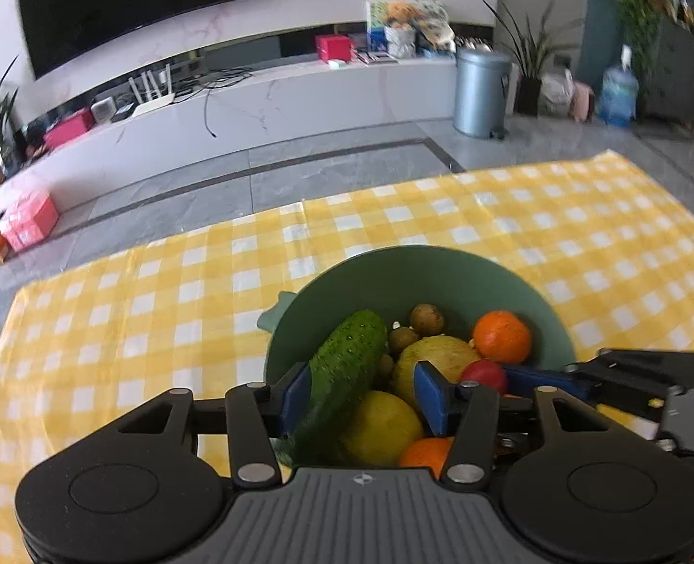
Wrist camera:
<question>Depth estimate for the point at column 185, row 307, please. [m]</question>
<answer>I'd say 0.34 m.</answer>
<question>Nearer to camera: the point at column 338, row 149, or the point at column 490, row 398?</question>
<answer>Closer: the point at column 490, row 398</answer>
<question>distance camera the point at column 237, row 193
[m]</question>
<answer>Depth: 1.24 m.</answer>
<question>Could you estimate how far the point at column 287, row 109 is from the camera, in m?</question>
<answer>1.40 m or so.</answer>
